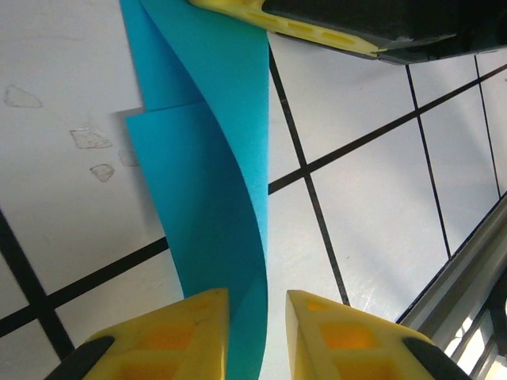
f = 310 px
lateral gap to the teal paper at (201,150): Left: 18 mm
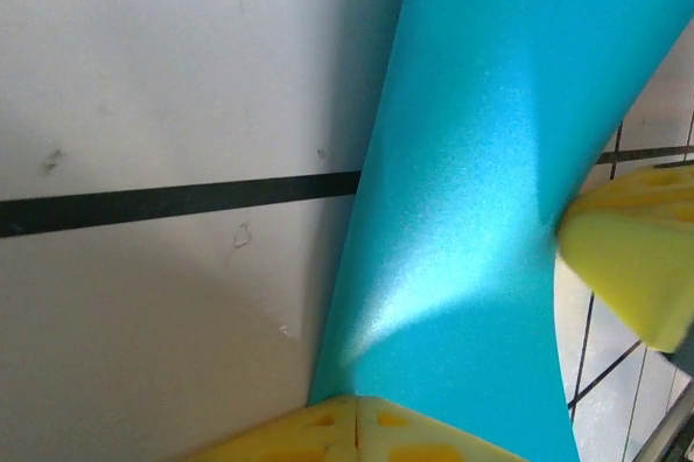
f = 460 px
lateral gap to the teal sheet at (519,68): Right: 34 mm
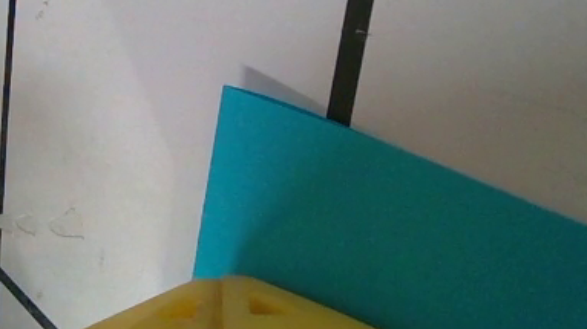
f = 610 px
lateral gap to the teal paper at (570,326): Right: 36 mm
